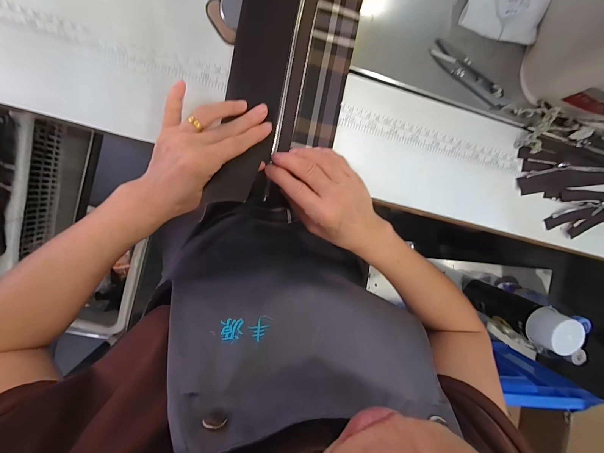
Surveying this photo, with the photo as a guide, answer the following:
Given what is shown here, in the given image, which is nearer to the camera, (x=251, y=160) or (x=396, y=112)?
(x=251, y=160)

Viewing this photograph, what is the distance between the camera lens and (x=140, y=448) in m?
0.152

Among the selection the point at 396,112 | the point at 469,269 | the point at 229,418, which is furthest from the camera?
the point at 469,269

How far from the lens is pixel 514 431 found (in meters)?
0.238

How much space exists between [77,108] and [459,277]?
0.709 m

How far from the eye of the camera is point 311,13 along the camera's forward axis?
0.266m

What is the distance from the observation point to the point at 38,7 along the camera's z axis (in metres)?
0.239

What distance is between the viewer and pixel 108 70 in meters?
0.255

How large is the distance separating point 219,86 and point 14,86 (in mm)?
189

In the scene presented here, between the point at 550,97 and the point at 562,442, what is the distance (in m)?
0.578

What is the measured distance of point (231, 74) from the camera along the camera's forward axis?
26.4 cm

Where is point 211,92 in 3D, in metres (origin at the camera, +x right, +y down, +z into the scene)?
(-0.090, -0.134, 0.265)

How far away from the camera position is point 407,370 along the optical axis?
0.749 feet

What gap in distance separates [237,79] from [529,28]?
31.5 centimetres

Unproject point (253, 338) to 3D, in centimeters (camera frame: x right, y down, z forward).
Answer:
(-3.7, 8.7, 20.7)

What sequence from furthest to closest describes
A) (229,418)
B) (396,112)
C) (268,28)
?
(396,112) → (268,28) → (229,418)

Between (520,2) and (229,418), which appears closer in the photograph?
(229,418)

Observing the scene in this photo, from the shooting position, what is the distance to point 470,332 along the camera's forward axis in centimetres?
32.5

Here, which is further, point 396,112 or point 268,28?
point 396,112

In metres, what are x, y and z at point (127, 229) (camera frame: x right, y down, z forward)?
(-0.161, 0.003, 0.245)

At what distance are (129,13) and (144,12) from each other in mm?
14

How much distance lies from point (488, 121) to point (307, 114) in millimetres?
207

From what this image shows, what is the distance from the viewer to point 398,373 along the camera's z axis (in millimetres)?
224
